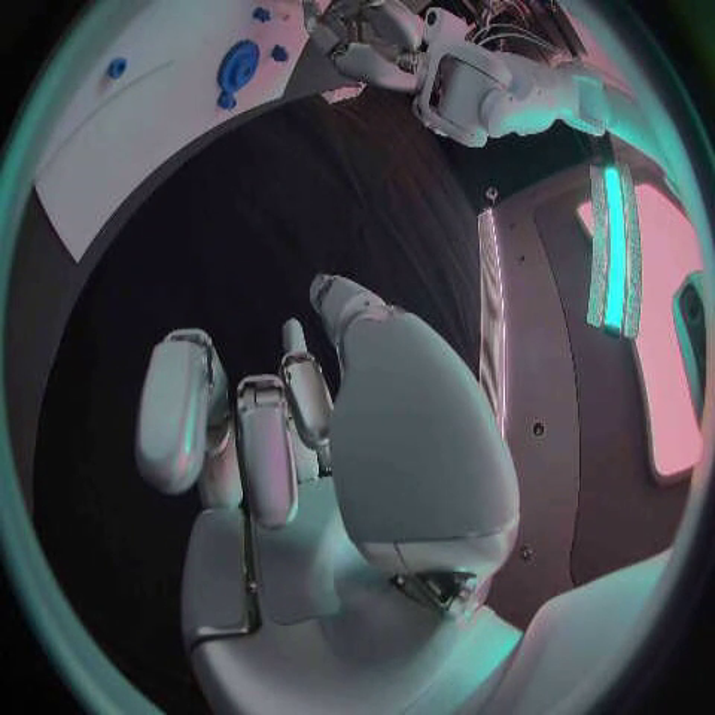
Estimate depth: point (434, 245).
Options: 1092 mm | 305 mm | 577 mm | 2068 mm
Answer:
1092 mm
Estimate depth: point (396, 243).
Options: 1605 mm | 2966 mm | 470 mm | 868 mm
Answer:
868 mm
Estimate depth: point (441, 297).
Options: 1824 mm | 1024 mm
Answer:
1024 mm
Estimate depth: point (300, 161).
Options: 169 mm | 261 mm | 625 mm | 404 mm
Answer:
625 mm
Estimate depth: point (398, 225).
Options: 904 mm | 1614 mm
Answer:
904 mm
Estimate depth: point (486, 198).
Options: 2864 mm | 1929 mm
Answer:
1929 mm
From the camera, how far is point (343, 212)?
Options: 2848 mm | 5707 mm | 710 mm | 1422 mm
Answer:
710 mm
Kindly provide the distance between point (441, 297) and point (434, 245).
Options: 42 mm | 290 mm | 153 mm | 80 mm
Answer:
290 mm
